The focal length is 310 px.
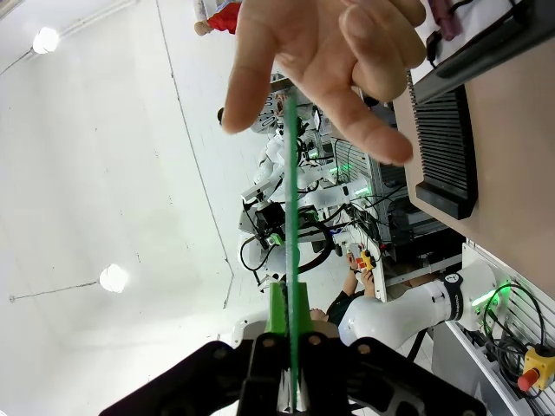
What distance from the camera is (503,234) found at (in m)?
0.424

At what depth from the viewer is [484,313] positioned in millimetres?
651

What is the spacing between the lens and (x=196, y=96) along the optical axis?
4.155 meters

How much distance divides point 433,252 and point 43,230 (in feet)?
17.157

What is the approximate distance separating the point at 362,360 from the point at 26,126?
212.16 inches

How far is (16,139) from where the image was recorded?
11.548ft

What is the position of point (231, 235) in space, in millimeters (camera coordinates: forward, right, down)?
(4824, -728, 335)

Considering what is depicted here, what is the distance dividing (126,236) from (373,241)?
387.8cm

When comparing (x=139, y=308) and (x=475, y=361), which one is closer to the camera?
(x=475, y=361)

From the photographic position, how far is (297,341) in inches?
4.03

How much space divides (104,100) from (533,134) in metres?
4.807

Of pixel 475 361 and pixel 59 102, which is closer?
pixel 475 361

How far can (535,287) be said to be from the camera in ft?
1.654

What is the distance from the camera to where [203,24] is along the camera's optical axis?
8.258 ft

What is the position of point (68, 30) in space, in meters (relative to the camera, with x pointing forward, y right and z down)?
(3.332, -3.167, -2.754)

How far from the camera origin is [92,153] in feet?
13.058

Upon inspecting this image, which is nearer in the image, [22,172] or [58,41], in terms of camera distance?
[58,41]
